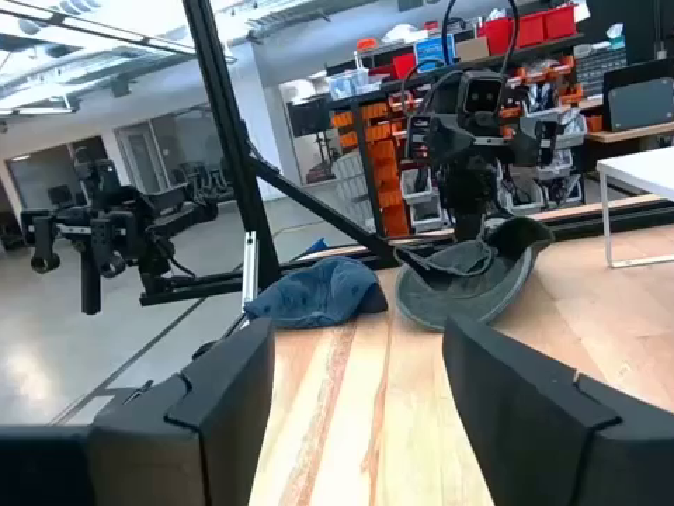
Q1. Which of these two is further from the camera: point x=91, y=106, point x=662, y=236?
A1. Point x=91, y=106, by depth.

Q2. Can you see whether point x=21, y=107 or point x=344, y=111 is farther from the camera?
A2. That would be point x=21, y=107.

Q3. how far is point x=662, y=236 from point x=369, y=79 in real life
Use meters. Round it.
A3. Roughly 2.3 meters in a straight line.

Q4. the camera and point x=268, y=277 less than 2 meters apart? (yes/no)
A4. Yes

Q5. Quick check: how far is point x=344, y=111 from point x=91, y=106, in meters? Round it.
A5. About 3.6 meters.

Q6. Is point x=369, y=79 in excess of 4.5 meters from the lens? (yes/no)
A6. No

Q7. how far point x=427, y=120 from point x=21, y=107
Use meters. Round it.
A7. The distance is about 5.9 meters.

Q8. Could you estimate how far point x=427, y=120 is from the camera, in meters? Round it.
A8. Somewhere near 0.6 meters.

